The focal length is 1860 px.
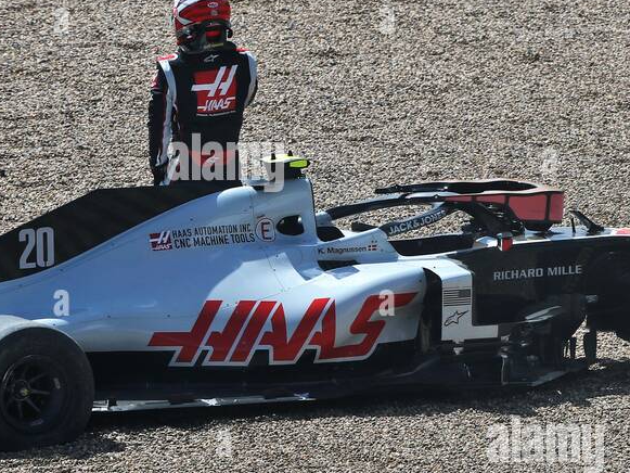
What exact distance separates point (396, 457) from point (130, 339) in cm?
152

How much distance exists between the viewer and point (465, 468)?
837cm

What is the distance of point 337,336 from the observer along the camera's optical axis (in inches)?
375

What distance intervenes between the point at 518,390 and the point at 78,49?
22.2 feet

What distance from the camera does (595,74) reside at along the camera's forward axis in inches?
607

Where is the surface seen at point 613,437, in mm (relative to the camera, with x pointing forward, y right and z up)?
(8887, 1409, -952)

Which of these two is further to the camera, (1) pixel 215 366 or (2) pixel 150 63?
(2) pixel 150 63

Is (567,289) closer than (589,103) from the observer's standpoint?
Yes

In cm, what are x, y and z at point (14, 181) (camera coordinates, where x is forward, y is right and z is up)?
(1310, -213, 39)

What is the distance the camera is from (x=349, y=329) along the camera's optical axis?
954 centimetres

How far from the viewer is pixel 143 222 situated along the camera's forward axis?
370 inches

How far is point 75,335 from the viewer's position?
356 inches

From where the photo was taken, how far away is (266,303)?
9.41 meters

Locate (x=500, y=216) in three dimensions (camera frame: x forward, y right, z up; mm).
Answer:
(10334, 1023, 111)

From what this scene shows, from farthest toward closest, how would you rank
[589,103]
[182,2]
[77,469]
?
[589,103]
[182,2]
[77,469]

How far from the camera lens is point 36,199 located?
12.9 m

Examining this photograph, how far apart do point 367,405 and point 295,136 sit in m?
5.02

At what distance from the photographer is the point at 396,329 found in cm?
970

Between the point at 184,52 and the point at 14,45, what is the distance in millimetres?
5708

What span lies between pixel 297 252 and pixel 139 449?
162cm

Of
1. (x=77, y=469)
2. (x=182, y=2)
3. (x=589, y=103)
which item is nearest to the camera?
(x=77, y=469)

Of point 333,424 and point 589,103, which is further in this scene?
point 589,103

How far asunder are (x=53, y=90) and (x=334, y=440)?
263 inches
